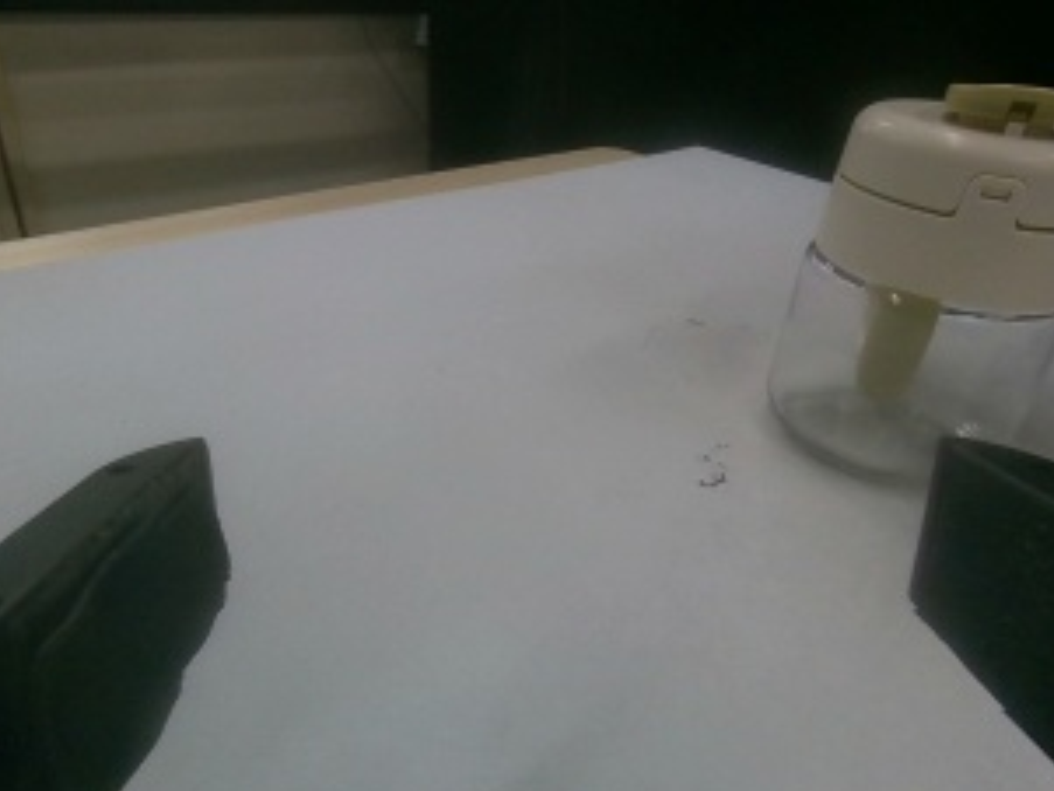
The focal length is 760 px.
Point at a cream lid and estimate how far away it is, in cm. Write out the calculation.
Pixel: (982, 183)
Edges: (948, 301), (1010, 86)
Size in pixels = sqrt((1010 - 948)^2 + (301 - 86)^2) = 224 px
True size: about 6.2 cm
Depth = focal length * true size / size in pixels = 760 * 6.2 / 224 = 21.0 cm
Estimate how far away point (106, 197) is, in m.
1.374
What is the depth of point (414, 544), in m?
0.225
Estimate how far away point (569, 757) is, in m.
0.171
